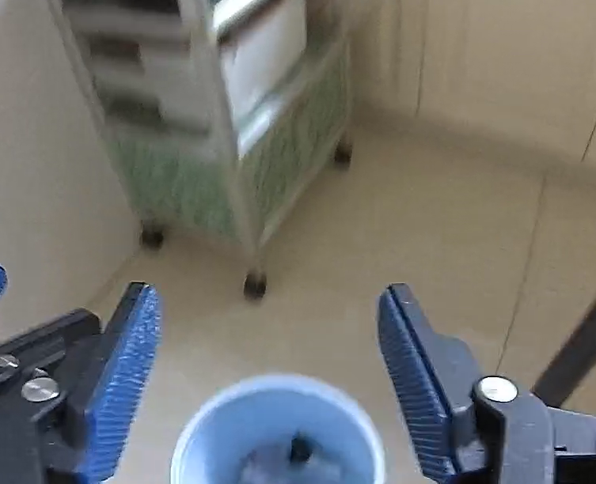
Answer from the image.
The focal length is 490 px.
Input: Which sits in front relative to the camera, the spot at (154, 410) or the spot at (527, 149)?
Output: the spot at (154, 410)
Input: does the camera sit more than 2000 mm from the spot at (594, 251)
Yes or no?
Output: no
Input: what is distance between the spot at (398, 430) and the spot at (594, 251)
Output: 619 mm
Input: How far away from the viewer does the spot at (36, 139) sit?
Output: 744 mm
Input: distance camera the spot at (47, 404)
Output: 73 mm
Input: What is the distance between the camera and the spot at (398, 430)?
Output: 834 mm
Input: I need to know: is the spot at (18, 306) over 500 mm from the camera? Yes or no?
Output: yes
